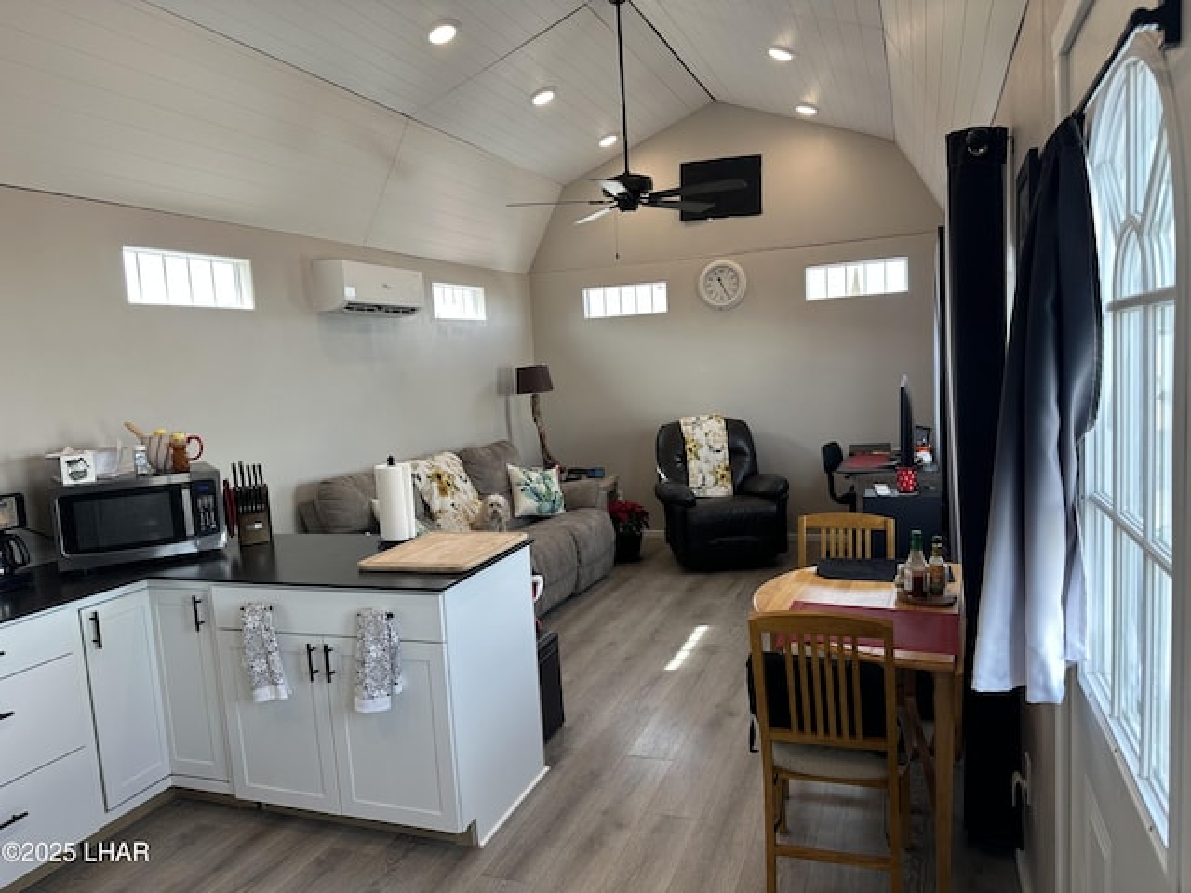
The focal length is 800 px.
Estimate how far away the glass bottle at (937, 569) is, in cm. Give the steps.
Opposite edges: (937, 535), (937, 597)
Real size ≈ 20.1 cm
Size in pixels = 597 - 535 = 62 px
Depth = focal length · real size / size in pixels = 800 · 20.1 / 62 = 259.4 cm
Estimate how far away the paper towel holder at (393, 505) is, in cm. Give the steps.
Opposite edges: (390, 456), (398, 543)
Real size ≈ 34.6 cm
Size in pixels = √((398 - 390)² + (543 - 456)²) = 87 px
Depth = focal length · real size / size in pixels = 800 · 34.6 / 87 = 318.2 cm
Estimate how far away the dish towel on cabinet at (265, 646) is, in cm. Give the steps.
Opposite edges: (251, 602), (271, 701)
Real size ≈ 34.4 cm
Size in pixels = √((271 - 251)² + (701 - 602)²) = 101 px
Depth = focal length · real size / size in pixels = 800 · 34.4 / 101 = 272.5 cm
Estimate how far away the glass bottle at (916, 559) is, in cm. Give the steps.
Opposite edges: (916, 530), (914, 597)
Real size ≈ 22.0 cm
Size in pixels = √((916 - 914)² + (597 - 530)²) = 67 px
Depth = focal length · real size / size in pixels = 800 · 22.0 / 67 = 262.7 cm
